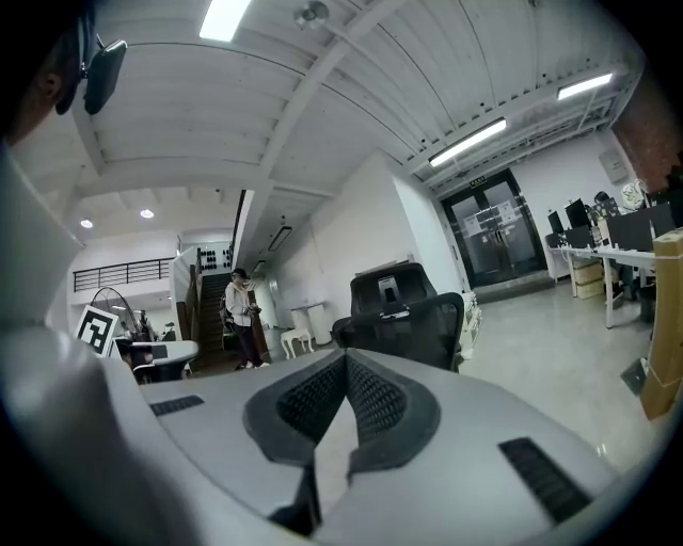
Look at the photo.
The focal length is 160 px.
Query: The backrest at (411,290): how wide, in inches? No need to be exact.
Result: approximately 5 inches
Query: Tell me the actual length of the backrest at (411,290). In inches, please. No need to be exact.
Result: approximately 11 inches
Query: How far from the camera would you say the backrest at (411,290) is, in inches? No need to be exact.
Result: approximately 22 inches
